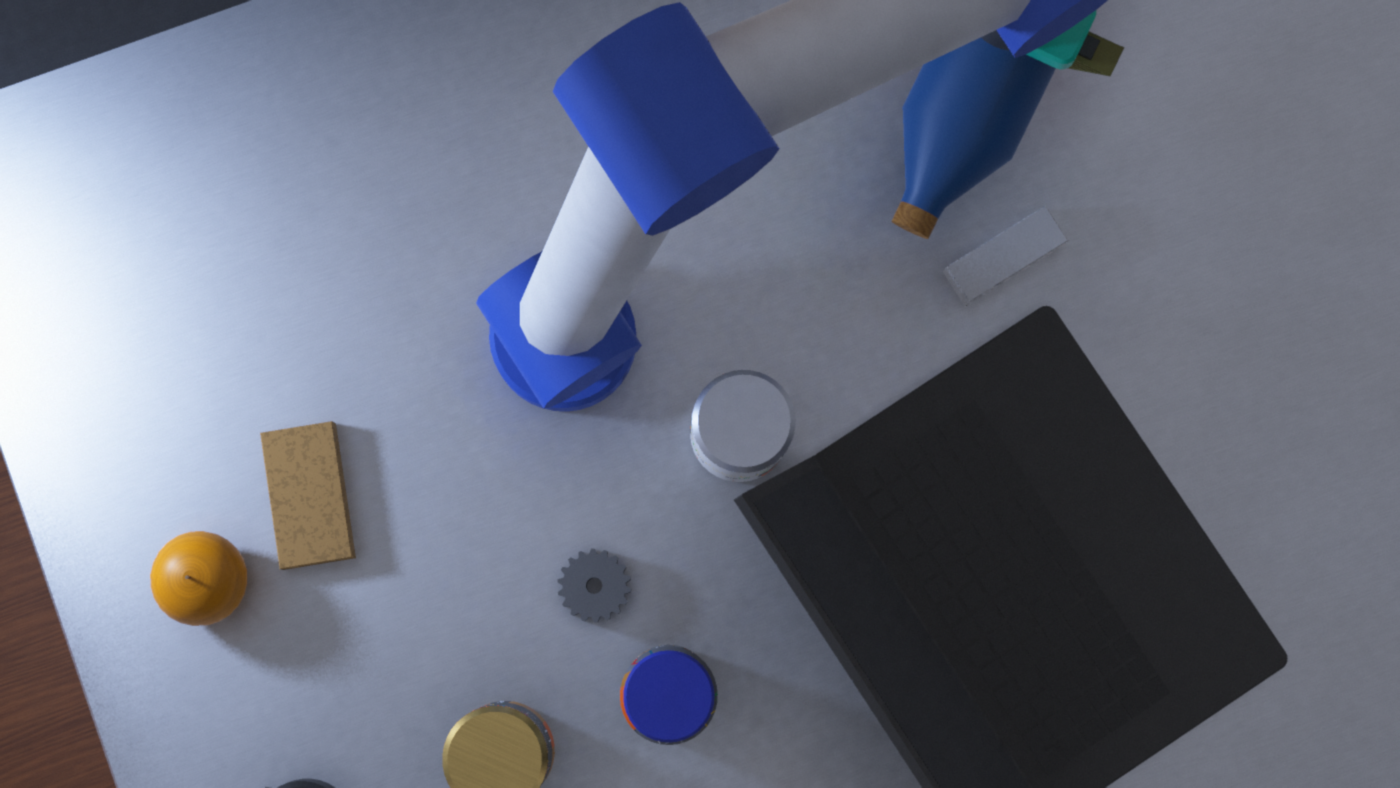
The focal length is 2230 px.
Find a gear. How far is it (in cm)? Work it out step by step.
Pixel: (581, 578)
Edges: (594, 549), (594, 622)
Span in the image = 622 - 549 = 73 px
Real span: about 5.4 cm
Depth = focal length * real span / span in the image = 2230 * 5.4 / 73 = 165.0 cm
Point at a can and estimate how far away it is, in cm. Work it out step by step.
Pixel: (499, 748)
Edges: (444, 744), (553, 744)
Span in the image = 553 - 444 = 109 px
Real span: about 7.6 cm
Depth = focal length * real span / span in the image = 2230 * 7.6 / 109 = 155.5 cm
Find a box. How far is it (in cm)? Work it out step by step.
Pixel: (307, 495)
Edges: (297, 427), (317, 563)
Span in the image = sqrt((317 - 297)^2 + (563 - 427)^2) = 137 px
Real span: about 10.3 cm
Depth = focal length * real span / span in the image = 2230 * 10.3 / 137 = 167.7 cm
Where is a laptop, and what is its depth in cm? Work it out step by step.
Pixel: (1014, 574)
Edges: (893, 404), (1135, 767)
Span in the image = sqrt((1135 - 893)^2 + (767 - 404)^2) = 436 px
Real span: about 32.6 cm
Depth = focal length * real span / span in the image = 2230 * 32.6 / 436 = 166.7 cm
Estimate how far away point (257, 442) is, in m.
1.693
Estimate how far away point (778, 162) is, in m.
1.721
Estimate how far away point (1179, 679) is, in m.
1.674
